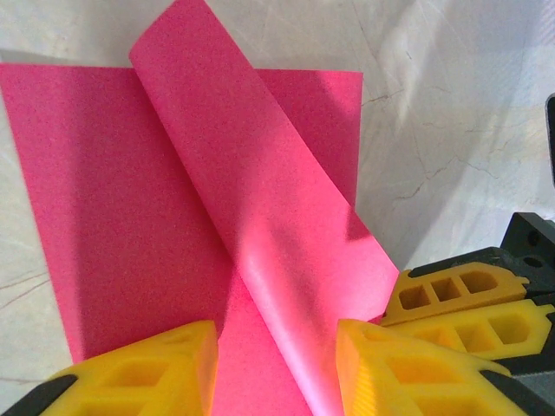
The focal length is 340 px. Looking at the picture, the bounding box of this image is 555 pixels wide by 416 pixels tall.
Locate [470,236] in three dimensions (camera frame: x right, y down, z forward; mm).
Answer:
(136, 19, 232)

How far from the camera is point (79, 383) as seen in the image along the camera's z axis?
2.41 inches

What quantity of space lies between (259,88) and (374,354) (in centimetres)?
6.3

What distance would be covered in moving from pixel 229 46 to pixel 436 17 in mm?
123

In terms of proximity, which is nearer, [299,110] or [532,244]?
[299,110]

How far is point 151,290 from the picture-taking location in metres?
0.078

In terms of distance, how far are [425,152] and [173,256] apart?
0.440 ft

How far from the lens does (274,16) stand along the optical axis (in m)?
0.090

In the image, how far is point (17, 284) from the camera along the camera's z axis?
6.2 centimetres

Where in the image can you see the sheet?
[113,199]

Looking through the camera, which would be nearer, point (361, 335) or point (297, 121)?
point (361, 335)

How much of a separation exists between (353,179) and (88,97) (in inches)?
3.54

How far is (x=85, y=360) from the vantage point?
2.74 inches

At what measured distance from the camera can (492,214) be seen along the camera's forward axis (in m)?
0.261

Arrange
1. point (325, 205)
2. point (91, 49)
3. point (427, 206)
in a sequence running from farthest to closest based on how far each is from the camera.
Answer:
point (427, 206), point (325, 205), point (91, 49)

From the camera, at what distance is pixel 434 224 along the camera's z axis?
7.38 inches

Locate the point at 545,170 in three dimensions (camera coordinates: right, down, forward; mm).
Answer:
(299, -43, 369)

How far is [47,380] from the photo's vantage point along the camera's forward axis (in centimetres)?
6.3
